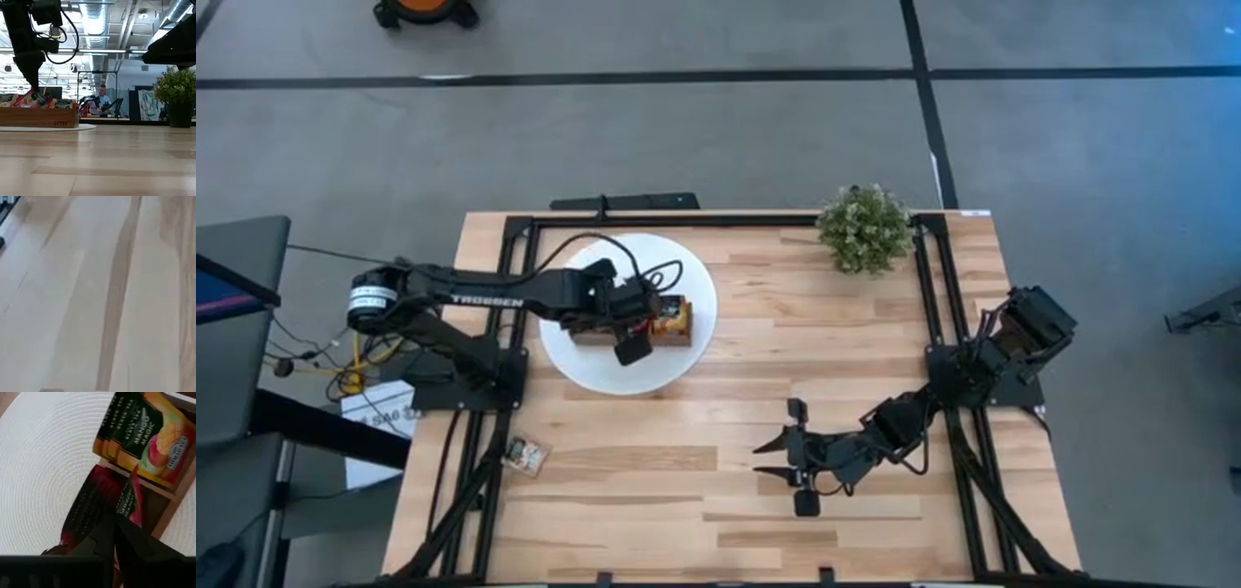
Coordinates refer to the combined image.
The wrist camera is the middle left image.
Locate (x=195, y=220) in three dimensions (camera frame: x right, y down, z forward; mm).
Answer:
(101, -75, 404)

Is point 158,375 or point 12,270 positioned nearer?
point 158,375

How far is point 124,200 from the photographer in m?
0.458

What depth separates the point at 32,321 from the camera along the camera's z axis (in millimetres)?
304

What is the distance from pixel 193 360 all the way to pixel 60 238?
202 millimetres

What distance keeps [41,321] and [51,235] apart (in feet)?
0.431

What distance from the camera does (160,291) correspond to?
315 mm

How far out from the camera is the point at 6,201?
481mm

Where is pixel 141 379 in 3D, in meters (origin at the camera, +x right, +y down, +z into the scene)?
(0.028, 0.054, 0.244)

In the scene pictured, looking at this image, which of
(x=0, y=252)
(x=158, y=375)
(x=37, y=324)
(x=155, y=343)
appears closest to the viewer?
(x=158, y=375)

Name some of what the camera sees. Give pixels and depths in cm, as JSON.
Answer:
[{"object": "table", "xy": [135, 282], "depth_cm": 33.0}]

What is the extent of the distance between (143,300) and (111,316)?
3.1cm

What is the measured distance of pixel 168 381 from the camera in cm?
23.9

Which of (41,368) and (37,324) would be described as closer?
(41,368)

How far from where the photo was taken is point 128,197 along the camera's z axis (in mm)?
463

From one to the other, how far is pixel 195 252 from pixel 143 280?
65 mm

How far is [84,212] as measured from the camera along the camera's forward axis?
1.455 ft

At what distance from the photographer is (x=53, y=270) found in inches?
14.07
